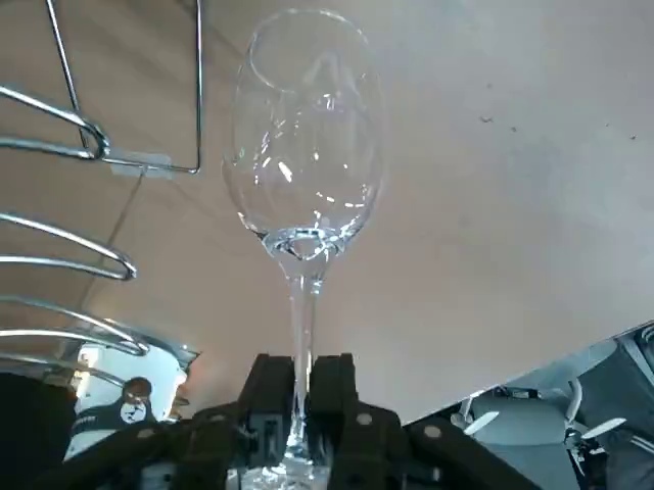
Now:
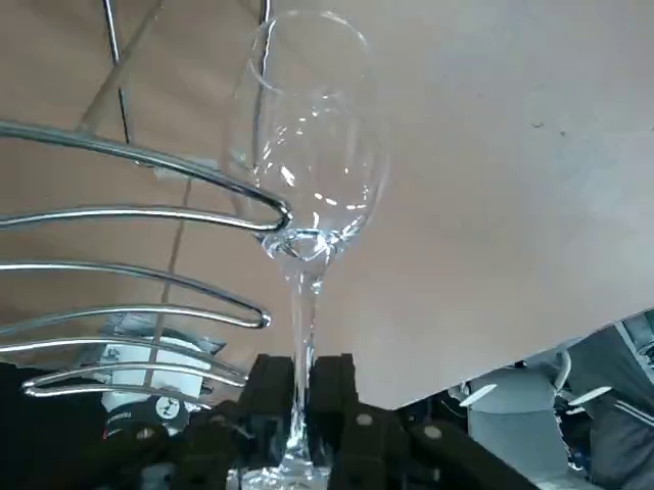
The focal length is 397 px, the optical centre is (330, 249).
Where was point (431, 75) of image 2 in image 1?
[369, 68]
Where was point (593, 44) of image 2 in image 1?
[527, 36]
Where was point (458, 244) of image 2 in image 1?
[424, 247]
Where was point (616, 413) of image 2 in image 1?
[633, 450]
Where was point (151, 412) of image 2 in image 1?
[116, 417]
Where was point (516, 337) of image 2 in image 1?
[503, 353]
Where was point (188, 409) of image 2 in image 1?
[156, 418]
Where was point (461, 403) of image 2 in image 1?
[463, 432]
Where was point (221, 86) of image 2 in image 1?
[165, 80]
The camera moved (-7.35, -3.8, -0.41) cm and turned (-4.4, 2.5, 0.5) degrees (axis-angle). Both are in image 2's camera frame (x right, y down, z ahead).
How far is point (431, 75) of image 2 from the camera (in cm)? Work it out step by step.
Match in image 1: (369, 68)
Lens distortion: small
Corrected for the turn = (369, 68) rotated by (4.4, -2.5, -0.5) degrees = (351, 30)
Parallax in x = 351 - 431 = -80 px
Pixels from centre = 351 - 330 = 21 px
Depth = (focal length × move right - pixels from centre × move ahead) / parallax = (397 × (-7.35) - 21 × (-0.41)) / (-80) = (-2917.95 - (-8.61)) / (-80) = -2909.34 / (-80) = 36.4 cm
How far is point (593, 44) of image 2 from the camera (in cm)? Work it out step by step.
Match in image 1: (527, 36)
Lens distortion: small
Corrected for the turn = (527, 36) rotated by (4.4, -2.5, -0.5) degrees = (512, -2)
Parallax in x = 512 - 593 = -81 px
Pixels from centre = 512 - 330 = 182 px
Depth = (focal length × move right - pixels from centre × move ahead) / parallax = (397 × (-7.35) - 182 × (-0.41)) / (-81) = (-2917.95 - (-74.62)) / (-81) = -2843.33 / (-81) = 35.1 cm
